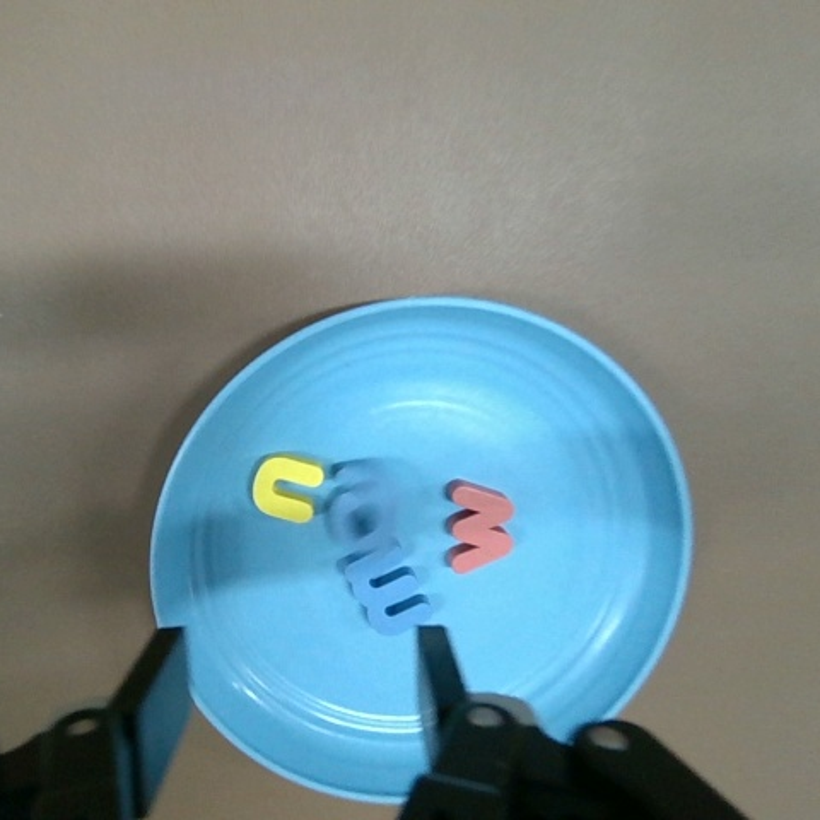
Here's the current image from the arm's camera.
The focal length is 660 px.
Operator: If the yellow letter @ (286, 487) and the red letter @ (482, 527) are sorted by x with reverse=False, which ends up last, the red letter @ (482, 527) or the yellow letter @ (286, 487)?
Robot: the red letter
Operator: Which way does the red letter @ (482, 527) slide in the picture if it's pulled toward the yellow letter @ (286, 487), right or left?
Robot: left
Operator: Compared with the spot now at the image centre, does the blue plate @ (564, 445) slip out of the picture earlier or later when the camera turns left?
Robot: earlier
